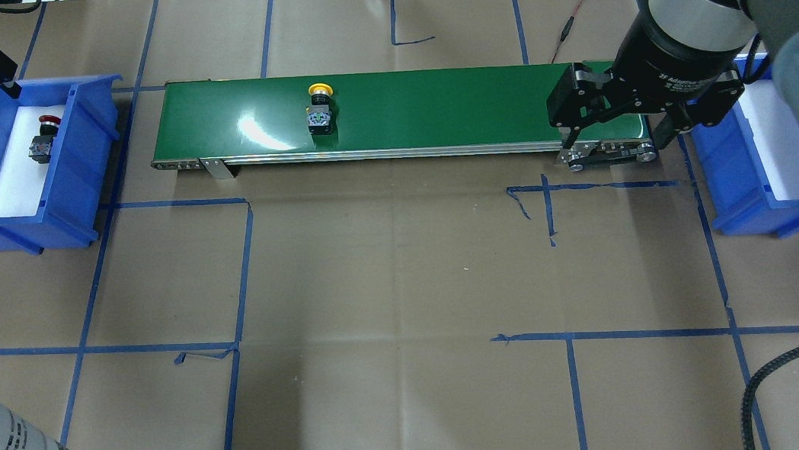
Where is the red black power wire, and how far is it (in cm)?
(567, 29), 100.3 cm
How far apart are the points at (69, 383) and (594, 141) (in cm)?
87.8
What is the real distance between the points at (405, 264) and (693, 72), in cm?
52.6
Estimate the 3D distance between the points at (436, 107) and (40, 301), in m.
0.702
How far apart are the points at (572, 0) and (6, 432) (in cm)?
107.2
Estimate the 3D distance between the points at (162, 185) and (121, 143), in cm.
12.4
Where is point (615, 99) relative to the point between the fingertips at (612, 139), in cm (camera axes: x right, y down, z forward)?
-3.1, -2.5, -8.0
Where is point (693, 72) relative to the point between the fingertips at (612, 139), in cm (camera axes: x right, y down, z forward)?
-0.9, -3.0, -15.6
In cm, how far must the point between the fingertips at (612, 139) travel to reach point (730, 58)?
17.4
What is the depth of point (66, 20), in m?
1.095
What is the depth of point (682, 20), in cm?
35.2
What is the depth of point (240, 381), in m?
0.774
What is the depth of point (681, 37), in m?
0.360
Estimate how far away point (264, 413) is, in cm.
75.6
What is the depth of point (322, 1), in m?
1.072
